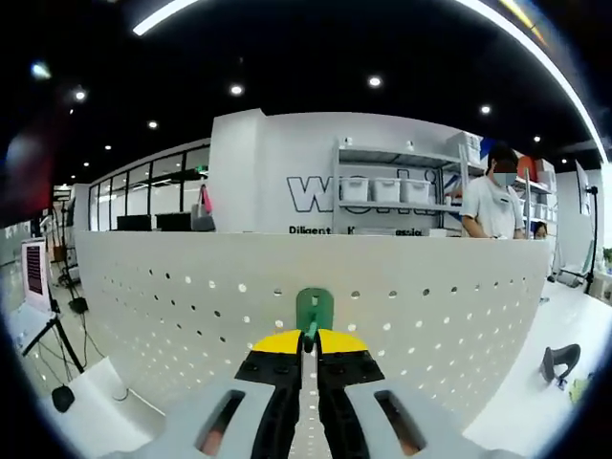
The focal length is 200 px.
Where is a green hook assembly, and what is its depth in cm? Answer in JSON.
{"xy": [314, 311], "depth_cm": 12.8}
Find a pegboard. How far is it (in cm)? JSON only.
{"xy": [191, 296], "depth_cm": 14.2}
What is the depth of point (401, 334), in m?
0.128
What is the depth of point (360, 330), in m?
0.130
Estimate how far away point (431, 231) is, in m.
2.009
